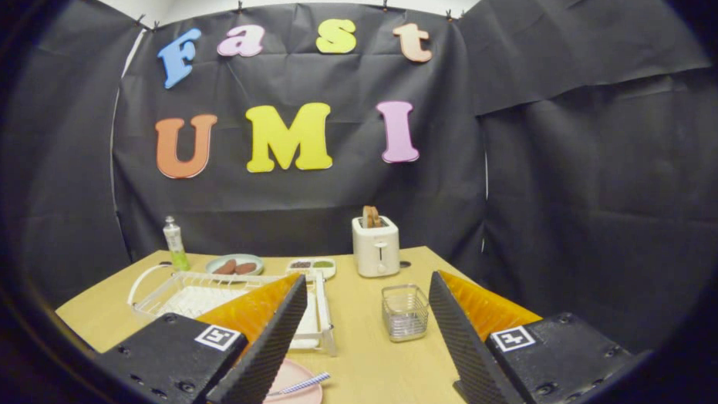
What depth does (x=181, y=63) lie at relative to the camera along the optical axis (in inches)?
29.91

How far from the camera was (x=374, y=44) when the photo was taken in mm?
963

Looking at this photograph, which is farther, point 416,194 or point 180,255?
point 416,194

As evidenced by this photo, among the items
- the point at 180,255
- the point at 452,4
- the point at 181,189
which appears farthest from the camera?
the point at 452,4

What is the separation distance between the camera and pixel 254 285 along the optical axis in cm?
61.1

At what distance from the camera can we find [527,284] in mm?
788

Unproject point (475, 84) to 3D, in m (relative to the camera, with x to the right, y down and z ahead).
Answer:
(0.571, -0.654, 0.992)

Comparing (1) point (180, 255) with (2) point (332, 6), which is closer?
(1) point (180, 255)

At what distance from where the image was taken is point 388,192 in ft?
3.41

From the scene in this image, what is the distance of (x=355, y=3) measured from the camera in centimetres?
91.6

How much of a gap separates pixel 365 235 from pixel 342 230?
0.33 metres

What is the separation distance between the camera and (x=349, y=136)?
99.0 cm

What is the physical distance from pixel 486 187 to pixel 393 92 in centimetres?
66.4

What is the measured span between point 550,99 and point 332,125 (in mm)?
870

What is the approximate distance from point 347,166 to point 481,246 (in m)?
0.78

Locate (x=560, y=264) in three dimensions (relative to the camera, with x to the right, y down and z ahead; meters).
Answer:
(0.696, 0.276, 0.630)

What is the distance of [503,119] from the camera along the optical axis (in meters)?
0.88

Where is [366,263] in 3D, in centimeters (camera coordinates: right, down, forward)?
(2.1, 20.6, 70.7)

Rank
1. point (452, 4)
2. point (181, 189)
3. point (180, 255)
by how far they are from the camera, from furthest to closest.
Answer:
point (452, 4) → point (181, 189) → point (180, 255)

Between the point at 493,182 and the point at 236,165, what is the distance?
1.11 metres

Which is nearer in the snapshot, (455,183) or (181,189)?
(181,189)

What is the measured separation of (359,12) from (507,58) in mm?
810

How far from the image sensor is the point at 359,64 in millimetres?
975
